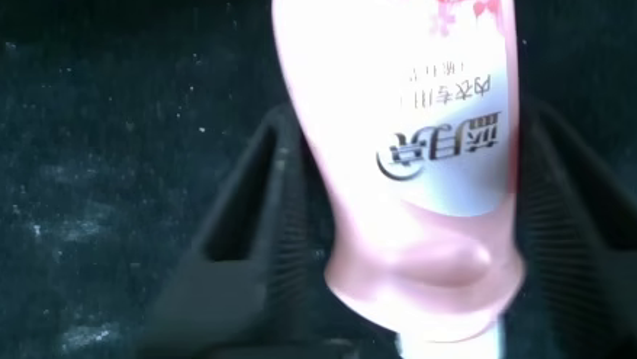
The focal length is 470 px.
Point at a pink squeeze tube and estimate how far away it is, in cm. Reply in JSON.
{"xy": [395, 21], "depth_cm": 9.1}
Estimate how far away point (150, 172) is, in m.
0.13
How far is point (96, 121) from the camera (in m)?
0.12
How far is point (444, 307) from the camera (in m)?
0.11
